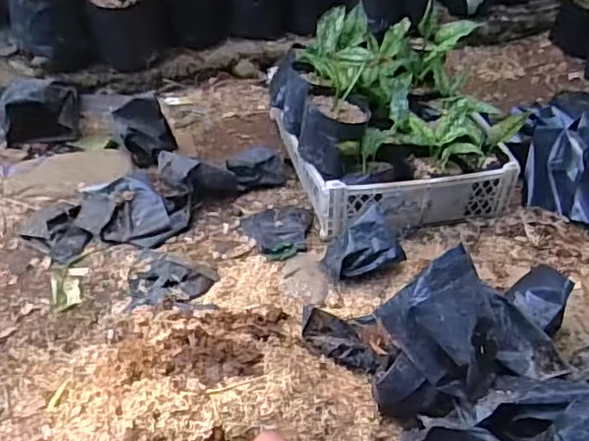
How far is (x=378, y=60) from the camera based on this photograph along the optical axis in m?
1.29

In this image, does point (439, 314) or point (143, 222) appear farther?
point (143, 222)

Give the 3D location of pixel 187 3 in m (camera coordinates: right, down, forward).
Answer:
(-0.239, -0.497, 1.479)

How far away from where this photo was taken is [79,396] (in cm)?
73.0

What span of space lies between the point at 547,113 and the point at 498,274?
20.39 inches

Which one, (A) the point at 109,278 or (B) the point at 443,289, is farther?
(A) the point at 109,278

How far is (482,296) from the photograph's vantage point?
70.5 cm

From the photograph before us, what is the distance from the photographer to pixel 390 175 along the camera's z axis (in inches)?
42.74

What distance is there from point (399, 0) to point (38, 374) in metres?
1.26

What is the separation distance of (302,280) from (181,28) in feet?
2.57

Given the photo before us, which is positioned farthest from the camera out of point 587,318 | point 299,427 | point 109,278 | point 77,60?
point 77,60

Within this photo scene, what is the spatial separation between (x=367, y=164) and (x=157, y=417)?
2.025 ft

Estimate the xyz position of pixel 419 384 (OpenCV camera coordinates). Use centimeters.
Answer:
(15.8, 20.7, 70.6)

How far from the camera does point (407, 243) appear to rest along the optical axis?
42.83 inches

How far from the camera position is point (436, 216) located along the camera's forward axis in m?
1.10

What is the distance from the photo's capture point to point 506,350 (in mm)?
729

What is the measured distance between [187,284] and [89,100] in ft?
2.25

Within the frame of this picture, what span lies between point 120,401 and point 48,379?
263 millimetres

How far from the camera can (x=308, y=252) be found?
1.06 m

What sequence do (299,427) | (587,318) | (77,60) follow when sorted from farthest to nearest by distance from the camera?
(77,60)
(587,318)
(299,427)

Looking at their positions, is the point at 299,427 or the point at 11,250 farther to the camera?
the point at 11,250

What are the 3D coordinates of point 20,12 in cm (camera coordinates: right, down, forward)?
(-56.9, -43.0, 138.8)

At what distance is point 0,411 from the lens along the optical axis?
0.84 m
